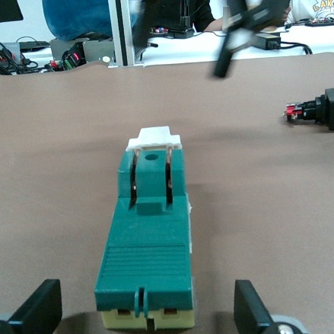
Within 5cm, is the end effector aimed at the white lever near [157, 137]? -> no
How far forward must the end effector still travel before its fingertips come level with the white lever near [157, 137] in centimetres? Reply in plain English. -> In the pointing direction, the distance still to close between the jaws and the white lever near [157, 137] is 5.8cm.
